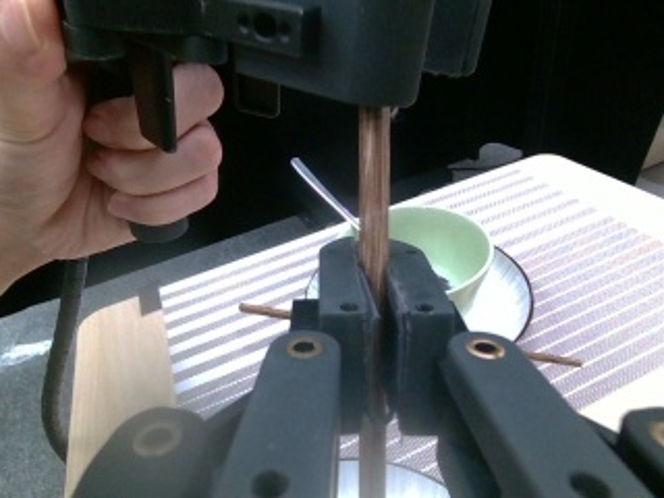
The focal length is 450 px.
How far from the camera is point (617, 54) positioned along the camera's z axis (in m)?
1.229

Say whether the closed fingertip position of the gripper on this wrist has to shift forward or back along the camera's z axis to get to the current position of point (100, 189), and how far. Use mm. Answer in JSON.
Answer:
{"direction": "forward", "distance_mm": 74}

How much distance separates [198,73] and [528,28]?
1680mm

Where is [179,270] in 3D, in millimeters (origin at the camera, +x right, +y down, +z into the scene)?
(-485, 70, 1430)

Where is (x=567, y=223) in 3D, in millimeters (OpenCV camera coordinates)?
(243, -27, 466)

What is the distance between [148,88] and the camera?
0.448ft

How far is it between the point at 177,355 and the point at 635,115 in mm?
1369

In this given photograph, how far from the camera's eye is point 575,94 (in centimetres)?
139.7

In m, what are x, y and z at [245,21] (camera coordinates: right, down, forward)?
(-0.023, -0.060, 0.118)

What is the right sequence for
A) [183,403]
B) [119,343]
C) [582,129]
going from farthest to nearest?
[582,129]
[119,343]
[183,403]

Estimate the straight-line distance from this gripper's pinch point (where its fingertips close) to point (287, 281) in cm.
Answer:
34.5

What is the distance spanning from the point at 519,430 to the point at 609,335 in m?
0.350

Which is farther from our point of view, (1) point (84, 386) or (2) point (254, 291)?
(2) point (254, 291)

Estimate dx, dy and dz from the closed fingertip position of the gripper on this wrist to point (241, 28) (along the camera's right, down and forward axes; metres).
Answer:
(-0.031, -0.064, 0.005)

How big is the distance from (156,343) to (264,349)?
0.347 feet

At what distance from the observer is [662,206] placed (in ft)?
1.537

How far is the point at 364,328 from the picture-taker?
0.078 metres

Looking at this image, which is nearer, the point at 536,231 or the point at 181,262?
the point at 536,231

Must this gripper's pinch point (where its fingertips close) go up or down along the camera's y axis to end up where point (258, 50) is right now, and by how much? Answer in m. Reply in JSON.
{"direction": "up", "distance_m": 0.060}

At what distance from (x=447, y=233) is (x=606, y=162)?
1.269 meters

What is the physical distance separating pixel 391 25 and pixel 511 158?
1814 millimetres

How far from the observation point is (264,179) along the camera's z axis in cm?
143.9

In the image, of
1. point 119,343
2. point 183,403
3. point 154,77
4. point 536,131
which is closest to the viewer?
point 154,77

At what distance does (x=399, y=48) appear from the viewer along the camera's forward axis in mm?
98

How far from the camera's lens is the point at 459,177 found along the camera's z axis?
5.680ft

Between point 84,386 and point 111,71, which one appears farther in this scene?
point 84,386

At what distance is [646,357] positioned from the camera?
0.323 metres
